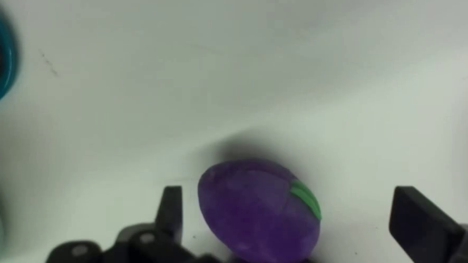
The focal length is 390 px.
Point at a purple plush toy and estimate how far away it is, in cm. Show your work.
Location: (260, 206)
Opposite edges: (215, 165), (307, 257)
Size in pixels = √((307 − 215)² + (257 − 165)²) = 130 px
Actual size ≈ 8.7 cm
Depth = focal length × actual size ÷ size in pixels = 390 × 8.7 ÷ 130 = 26.1 cm
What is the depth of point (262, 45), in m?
0.271
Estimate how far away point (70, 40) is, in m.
0.296
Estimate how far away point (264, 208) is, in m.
0.248
